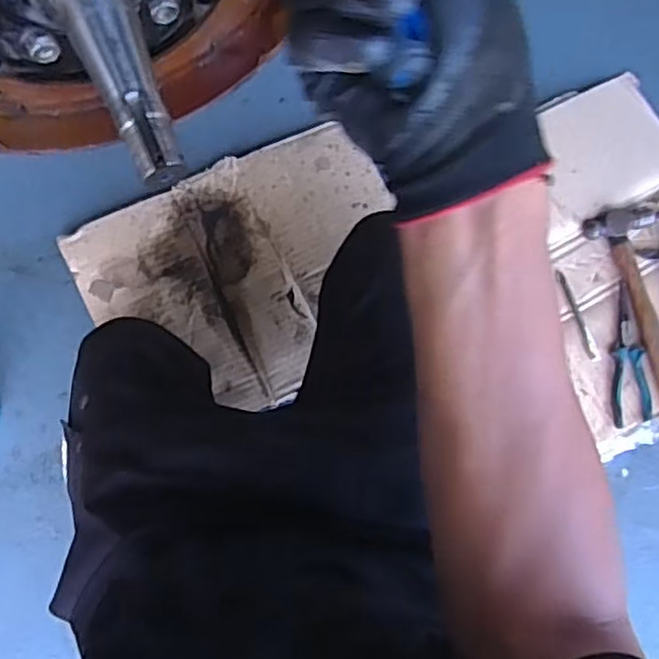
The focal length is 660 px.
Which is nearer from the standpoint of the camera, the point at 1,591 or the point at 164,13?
the point at 164,13

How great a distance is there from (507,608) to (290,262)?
2.150 feet

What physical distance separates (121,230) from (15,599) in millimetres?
505

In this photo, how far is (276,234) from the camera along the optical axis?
0.921m

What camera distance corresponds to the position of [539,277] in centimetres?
29.4

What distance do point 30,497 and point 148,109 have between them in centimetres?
67.1

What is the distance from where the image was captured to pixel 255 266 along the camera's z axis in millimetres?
922

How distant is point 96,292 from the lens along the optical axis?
0.898 meters

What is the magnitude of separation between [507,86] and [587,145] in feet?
2.521

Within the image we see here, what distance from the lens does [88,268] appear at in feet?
2.950

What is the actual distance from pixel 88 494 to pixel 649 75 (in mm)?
991

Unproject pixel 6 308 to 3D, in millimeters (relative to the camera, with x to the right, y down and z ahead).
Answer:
(-434, -24, 895)

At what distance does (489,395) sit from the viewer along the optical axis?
0.295m

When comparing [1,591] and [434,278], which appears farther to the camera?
[1,591]

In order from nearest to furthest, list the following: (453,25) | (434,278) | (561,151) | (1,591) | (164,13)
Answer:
1. (453,25)
2. (434,278)
3. (164,13)
4. (1,591)
5. (561,151)

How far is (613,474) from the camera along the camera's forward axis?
890mm

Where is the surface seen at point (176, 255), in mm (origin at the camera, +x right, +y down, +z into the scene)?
(-211, -100, 925)

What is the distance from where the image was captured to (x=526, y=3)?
3.639 ft

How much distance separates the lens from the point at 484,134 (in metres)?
0.269

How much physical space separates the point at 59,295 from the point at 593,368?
2.422 ft

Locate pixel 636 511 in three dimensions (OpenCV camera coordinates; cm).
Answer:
(41.9, 25.0, 87.5)

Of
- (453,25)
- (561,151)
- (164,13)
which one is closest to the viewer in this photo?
(453,25)

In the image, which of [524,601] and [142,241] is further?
[142,241]
